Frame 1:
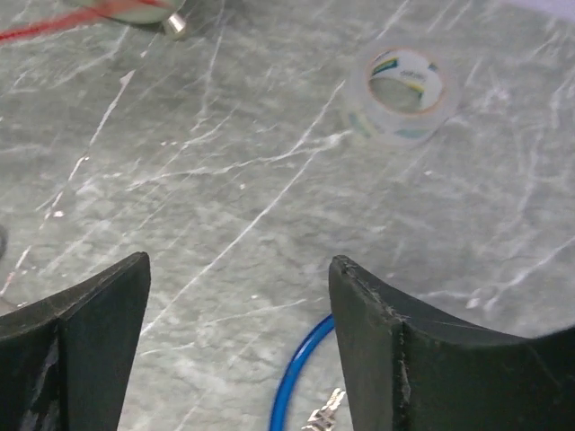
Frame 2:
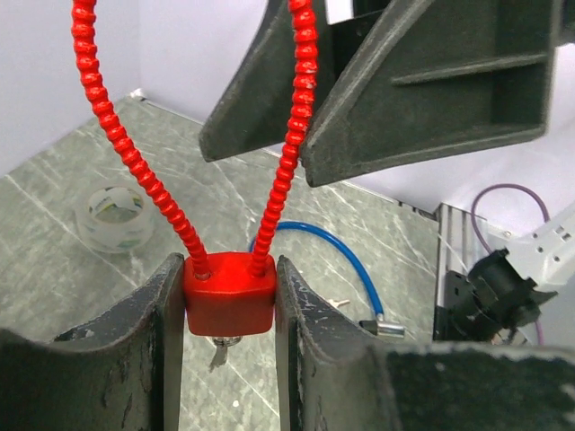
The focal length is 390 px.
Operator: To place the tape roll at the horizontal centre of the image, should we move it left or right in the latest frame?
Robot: right
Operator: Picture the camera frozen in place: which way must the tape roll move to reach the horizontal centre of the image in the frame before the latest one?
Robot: left
